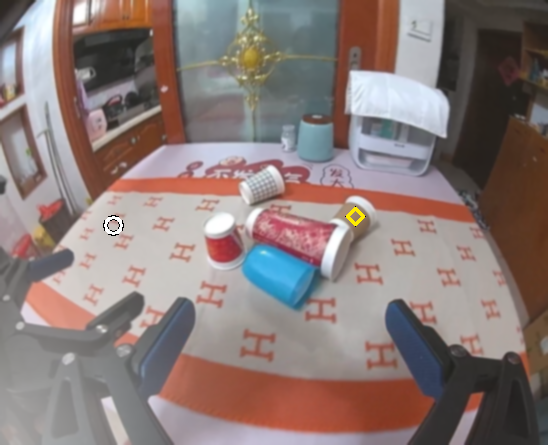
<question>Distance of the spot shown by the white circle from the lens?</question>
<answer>~504 mm</answer>
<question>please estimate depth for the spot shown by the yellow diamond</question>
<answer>~404 mm</answer>
